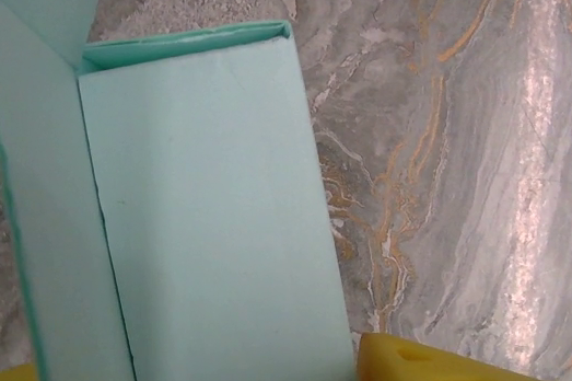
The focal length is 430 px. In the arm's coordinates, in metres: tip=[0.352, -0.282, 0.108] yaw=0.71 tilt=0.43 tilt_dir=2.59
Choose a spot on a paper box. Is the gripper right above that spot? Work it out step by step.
Paper box: at (206, 209)
Going straight down, the gripper lands at: (249, 360)
Offset right in the picture: about -0.004 m
Offset up in the picture: about 0.034 m
Picture right, in the arm's axes = (cos(yaw), sin(yaw)) = (cos(0.71), sin(0.71)) = (0.758, 0.652)
Picture up, in the arm's axes = (-sin(yaw), cos(yaw)) = (-0.652, 0.758)
Move = offset right * picture right + offset up * picture up = -0.004 * (0.758, 0.652) + 0.034 * (-0.652, 0.758) = (-0.025, 0.023) m
Goal = tip + move = (0.352, -0.282) + (-0.025, 0.023) = (0.327, -0.259) m
Distance to move = sqrt((-0.025)^2 + 0.023^2) = 0.034 m
Lined up (within 0.02 m)? 0.034 >= 0.02, so no
